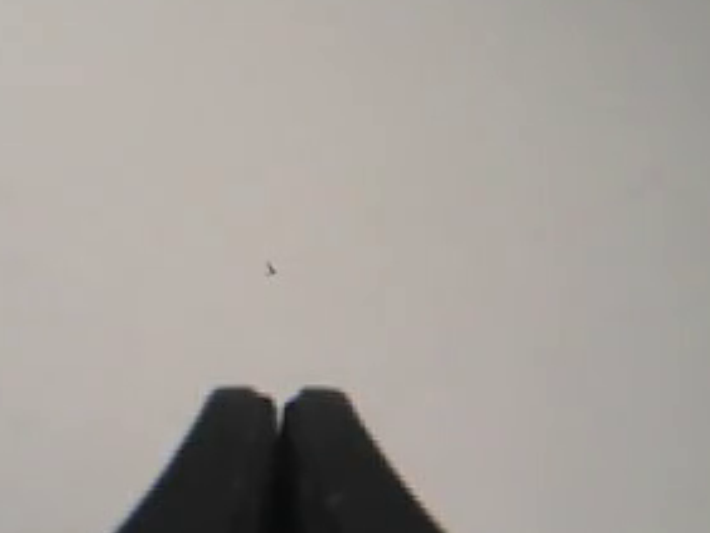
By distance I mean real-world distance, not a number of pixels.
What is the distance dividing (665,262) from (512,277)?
0.061 m

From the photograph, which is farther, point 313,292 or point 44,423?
point 313,292

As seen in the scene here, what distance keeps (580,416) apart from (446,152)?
14.5 centimetres

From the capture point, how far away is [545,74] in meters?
0.559

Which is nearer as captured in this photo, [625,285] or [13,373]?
[13,373]

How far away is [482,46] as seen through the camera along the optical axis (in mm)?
574

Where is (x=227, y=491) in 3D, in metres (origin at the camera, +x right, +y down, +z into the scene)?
(-0.010, 0.017, 0.095)

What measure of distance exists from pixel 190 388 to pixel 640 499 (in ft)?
0.438

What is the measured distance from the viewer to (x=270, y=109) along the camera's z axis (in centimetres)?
50.6

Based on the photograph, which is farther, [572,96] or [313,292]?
[572,96]

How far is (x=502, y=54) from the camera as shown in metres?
0.569

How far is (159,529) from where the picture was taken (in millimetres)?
88

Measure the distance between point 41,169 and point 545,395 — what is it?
19.8 cm

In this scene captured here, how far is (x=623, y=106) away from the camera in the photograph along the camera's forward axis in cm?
54.6

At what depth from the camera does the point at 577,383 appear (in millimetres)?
401

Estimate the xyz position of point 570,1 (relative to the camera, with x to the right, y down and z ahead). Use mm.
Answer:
(107, -133, 625)

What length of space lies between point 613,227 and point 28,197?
0.708ft

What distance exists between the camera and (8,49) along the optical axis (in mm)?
512

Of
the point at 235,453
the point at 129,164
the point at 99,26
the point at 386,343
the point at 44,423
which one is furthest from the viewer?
the point at 99,26

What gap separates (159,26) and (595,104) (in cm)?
19.5

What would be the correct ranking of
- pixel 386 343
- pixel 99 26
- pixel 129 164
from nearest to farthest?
1. pixel 386 343
2. pixel 129 164
3. pixel 99 26

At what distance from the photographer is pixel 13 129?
1.531ft

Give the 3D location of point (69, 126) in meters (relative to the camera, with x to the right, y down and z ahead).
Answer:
(-0.111, -0.054, 0.474)
